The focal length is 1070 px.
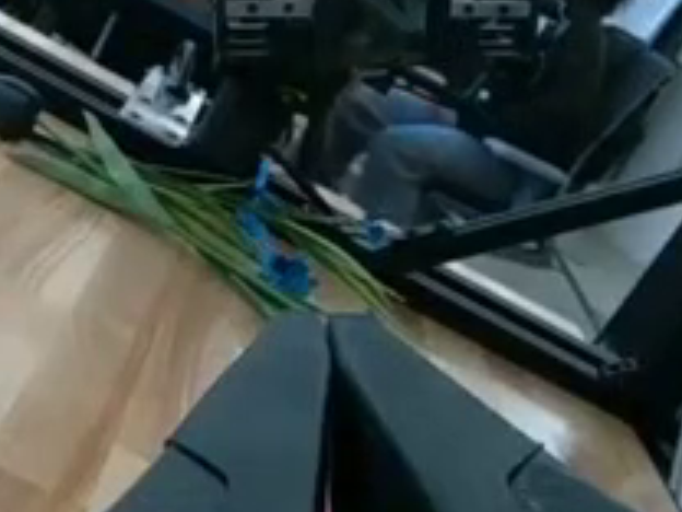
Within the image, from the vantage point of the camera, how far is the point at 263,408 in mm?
82

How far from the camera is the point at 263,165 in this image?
0.772 m

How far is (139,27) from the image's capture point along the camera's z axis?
1757 millimetres

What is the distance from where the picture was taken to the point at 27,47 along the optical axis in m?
0.781

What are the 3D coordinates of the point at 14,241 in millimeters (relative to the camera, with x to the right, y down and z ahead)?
(-169, -8, 538)

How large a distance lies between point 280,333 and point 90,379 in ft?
1.266

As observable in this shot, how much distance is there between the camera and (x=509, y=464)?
0.245 feet

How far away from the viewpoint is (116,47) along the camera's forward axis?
1.769m

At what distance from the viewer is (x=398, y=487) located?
80mm

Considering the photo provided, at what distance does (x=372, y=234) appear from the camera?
31.04 inches

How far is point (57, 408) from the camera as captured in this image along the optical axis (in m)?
0.435

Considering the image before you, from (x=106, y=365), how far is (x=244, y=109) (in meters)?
0.303

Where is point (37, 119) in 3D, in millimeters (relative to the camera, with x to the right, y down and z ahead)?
(-201, -90, 681)

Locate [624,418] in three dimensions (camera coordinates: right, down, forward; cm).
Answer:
(20.8, 11.9, 82.4)

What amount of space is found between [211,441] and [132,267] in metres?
0.525
